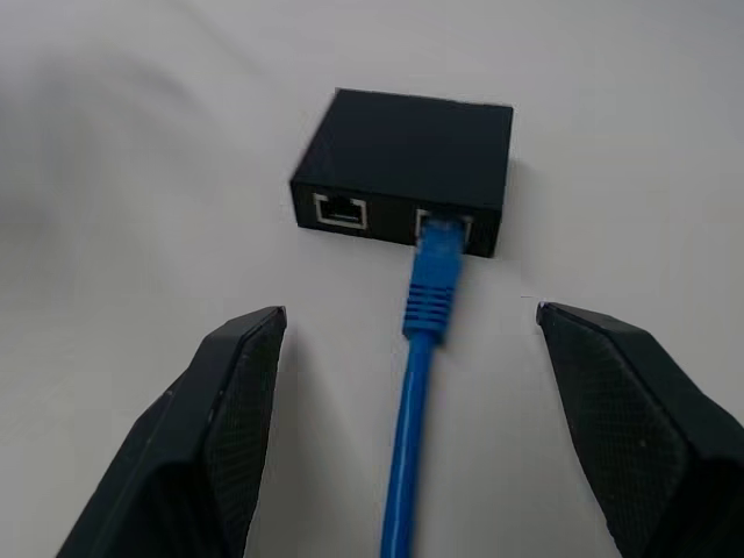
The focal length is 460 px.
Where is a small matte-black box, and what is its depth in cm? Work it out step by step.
Position in the image: (388, 162)
Edges: (303, 156), (505, 182)
Apparent span = √((505 - 303)² + (182 - 156)²) = 204 px
True span ≈ 5.4 cm
Depth = focal length × true span / apparent span = 460 × 5.4 / 204 = 12.2 cm
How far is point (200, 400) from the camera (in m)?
0.063
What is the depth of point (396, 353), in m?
0.110
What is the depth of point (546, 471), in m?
0.092
